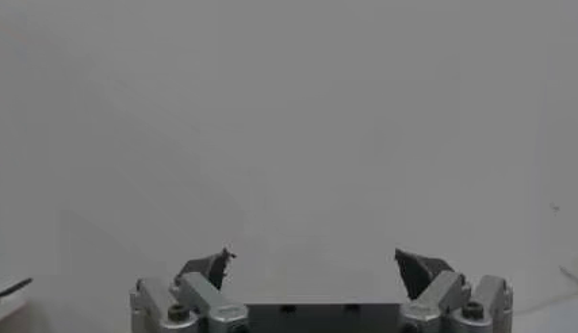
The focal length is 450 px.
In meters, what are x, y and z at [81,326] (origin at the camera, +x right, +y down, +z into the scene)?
(-0.306, 0.236, 0.657)

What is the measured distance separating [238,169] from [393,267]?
262 millimetres

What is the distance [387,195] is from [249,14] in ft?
1.030

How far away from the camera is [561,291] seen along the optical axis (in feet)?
2.107

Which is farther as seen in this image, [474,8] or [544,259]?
[544,259]

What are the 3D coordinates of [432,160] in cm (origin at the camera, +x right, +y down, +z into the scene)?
(20.1, -0.9, 62.4)

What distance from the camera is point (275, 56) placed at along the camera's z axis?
0.603 metres

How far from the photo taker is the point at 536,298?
2.113 feet

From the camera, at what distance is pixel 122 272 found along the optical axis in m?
0.644

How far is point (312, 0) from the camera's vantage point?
59.3 cm

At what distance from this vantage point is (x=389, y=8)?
595 mm

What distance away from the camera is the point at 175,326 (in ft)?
0.495

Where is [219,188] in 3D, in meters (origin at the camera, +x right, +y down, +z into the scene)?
(-0.097, 0.031, 0.628)

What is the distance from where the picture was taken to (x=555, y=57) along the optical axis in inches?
23.84

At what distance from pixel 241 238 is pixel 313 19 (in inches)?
12.59

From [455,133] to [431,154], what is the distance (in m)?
0.045

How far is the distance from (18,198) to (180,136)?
0.251 m

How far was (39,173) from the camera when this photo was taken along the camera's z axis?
625 mm

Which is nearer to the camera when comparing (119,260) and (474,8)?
(474,8)

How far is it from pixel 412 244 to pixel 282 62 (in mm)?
315
